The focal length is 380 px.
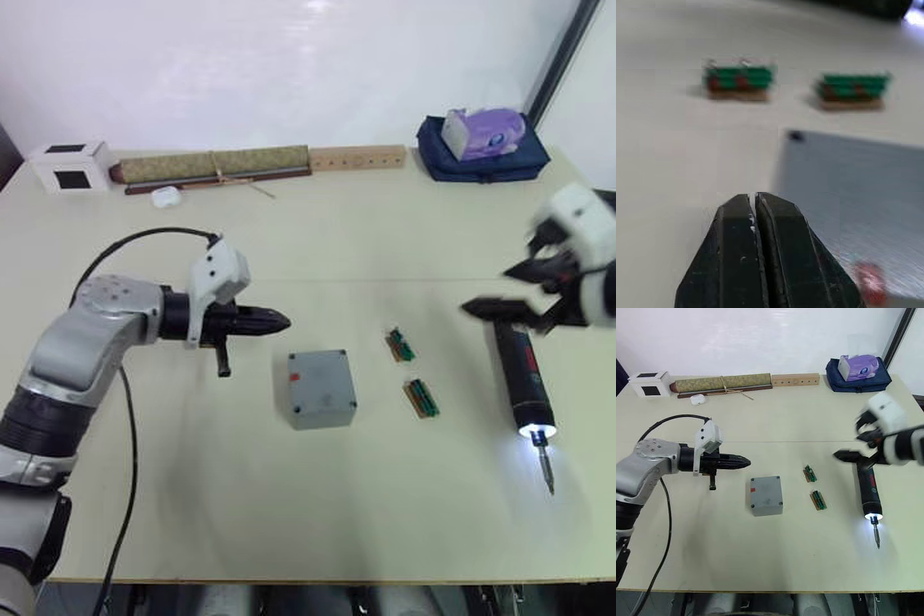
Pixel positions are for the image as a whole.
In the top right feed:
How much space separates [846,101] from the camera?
0.832ft

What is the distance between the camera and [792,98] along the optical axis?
255 mm

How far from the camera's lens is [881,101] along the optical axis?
259 mm

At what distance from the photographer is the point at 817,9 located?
0.325 m

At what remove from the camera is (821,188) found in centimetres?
14.3

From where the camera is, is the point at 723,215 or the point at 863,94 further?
the point at 863,94

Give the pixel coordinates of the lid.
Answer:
(879, 225)

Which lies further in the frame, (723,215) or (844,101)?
(844,101)

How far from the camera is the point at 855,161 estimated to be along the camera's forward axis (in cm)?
15.4

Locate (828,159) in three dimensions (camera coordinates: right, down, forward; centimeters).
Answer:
(2.2, 0.2, 15.2)

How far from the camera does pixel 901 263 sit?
128mm

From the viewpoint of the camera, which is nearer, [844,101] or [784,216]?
[784,216]

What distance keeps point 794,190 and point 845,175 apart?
0.023 meters

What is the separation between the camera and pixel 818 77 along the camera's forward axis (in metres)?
0.271

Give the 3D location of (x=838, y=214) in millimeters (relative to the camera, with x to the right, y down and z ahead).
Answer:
(24, 21, 136)

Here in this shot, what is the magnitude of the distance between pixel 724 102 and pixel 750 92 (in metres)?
0.019

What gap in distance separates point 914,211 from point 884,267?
0.028m
